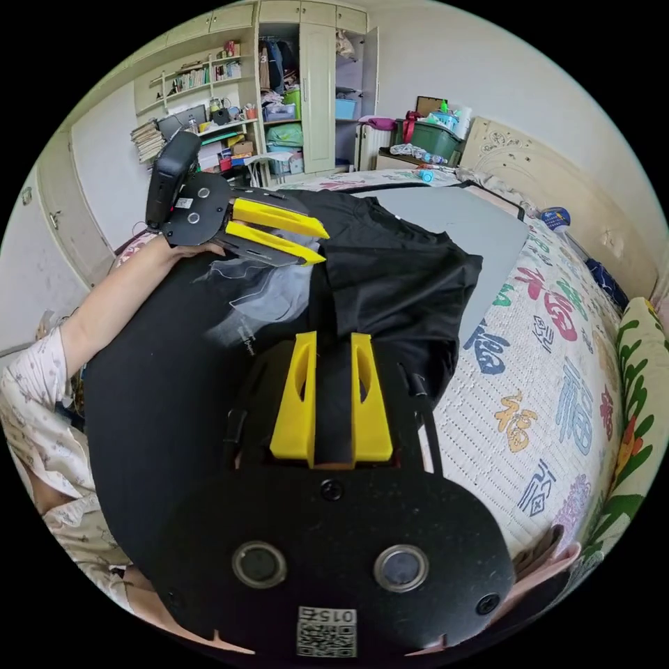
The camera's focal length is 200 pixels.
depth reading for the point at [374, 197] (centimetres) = 72.3
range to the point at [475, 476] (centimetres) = 23.7
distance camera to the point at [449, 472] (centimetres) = 24.8
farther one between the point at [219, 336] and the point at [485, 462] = point at [219, 336]
